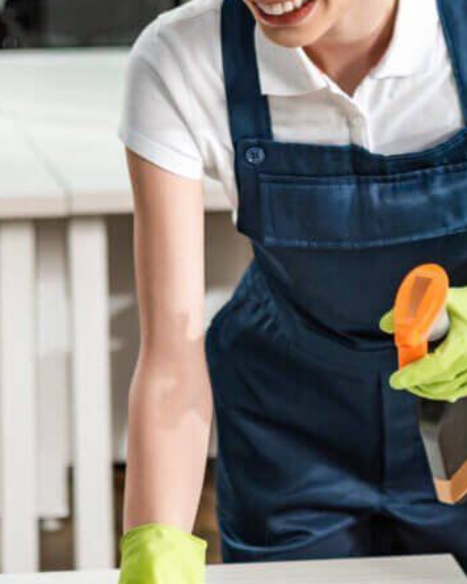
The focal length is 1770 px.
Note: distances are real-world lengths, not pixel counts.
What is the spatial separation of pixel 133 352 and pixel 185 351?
1.74 metres

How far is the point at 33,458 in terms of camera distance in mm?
2679

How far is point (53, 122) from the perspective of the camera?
3.07 meters

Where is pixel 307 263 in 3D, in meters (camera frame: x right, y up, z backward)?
(0.07, 0.03, -1.62)

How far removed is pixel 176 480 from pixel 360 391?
13.3 inches

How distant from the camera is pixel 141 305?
4.70ft

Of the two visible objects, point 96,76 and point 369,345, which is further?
point 96,76

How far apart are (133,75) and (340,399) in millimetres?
371

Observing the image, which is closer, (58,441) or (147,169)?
(147,169)

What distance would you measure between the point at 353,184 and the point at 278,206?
0.07 m

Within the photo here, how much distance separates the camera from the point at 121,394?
320 cm

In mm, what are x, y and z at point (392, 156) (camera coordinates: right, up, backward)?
(142, 120, -1578)

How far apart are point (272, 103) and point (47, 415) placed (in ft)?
5.25

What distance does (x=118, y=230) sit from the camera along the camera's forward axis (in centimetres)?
314

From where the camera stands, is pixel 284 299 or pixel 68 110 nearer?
pixel 284 299

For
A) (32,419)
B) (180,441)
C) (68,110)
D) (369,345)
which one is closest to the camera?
(180,441)

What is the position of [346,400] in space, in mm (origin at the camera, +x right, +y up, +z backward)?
(105, -101, -1646)

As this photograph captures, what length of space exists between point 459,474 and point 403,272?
23 centimetres

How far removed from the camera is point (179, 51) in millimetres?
1516

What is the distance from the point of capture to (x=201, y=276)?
1.43m

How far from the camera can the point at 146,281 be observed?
142 centimetres

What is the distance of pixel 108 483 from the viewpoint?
2.67m

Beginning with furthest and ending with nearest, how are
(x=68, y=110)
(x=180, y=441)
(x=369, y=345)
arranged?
(x=68, y=110)
(x=369, y=345)
(x=180, y=441)
